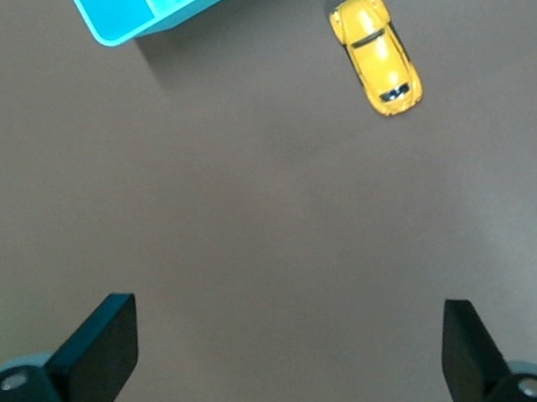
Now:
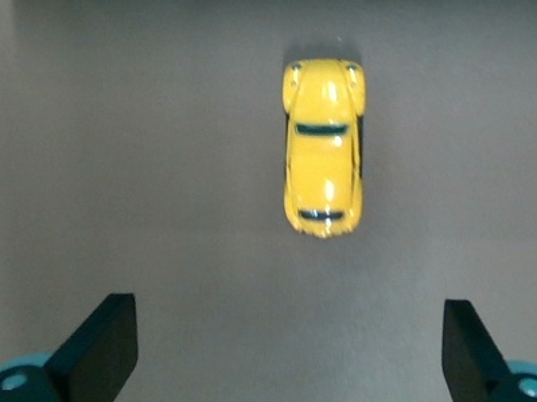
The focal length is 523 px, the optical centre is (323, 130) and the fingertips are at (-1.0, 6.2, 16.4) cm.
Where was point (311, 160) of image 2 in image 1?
[371, 61]
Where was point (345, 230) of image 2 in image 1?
[416, 99]
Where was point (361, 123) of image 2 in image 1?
[391, 25]
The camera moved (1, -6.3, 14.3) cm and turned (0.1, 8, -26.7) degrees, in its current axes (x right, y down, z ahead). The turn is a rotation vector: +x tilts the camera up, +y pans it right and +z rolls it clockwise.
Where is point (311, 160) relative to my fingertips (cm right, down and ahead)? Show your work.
Match in image 1: (371, 61)
Lens distortion: small
Without the rotation = (371, 61) rotated by (-0.1, -8, 26.7) degrees = (326, 74)
Parallax in y = 74 - 160 = -86 px
Pixels from centre = 74 - 130 = -56 px
Depth = (focal length * move down - pixels from centre * move ahead) / parallax = (523 * (-6.3) - (-56) * 14.3) / (-86) = (-3294.9 - (-800.8)) / (-86) = -2494.1 / (-86) = 29.0 cm
Right of the camera = (x - centre x) * depth / focal length = (311 - 323) * 29.0 / 523 = -0.7 cm
Down from the camera = (y - centre y) * depth / focal length = (160 - 130) * 29.0 / 523 = 1.7 cm
From the fingertips = (right, down, depth) - fingertips = (-0.7, 1.7, 29.0) - (-1.0, 6.2, 16.4) = (0.3, -4.5, 12.6) cm
Between the fingers? no
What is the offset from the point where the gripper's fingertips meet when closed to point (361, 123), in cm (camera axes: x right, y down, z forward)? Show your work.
Match in image 1: (391, 25)
Lens distortion: small
Without the rotation = (391, 25) rotated by (-0.1, -8, 26.7) degrees = (359, 52)
Parallax in y = 52 - 123 = -71 px
Pixels from centre = 52 - 130 = -78 px
Depth = (focal length * move down - pixels from centre * move ahead) / parallax = (523 * (-6.3) - (-78) * 14.3) / (-71) = (-3294.9 - (-1115.4)) / (-71) = -2179.5 / (-71) = 30.7 cm
Right of the camera = (x - centre x) * depth / focal length = (361 - 323) * 30.7 / 523 = 2.2 cm
Down from the camera = (y - centre y) * depth / focal length = (123 - 130) * 30.7 / 523 = -0.4 cm
From the fingertips = (right, down, depth) - fingertips = (2.2, -0.4, 30.7) - (-1.0, 6.2, 16.4) = (3.2, -6.6, 14.3) cm
Between the fingers? no
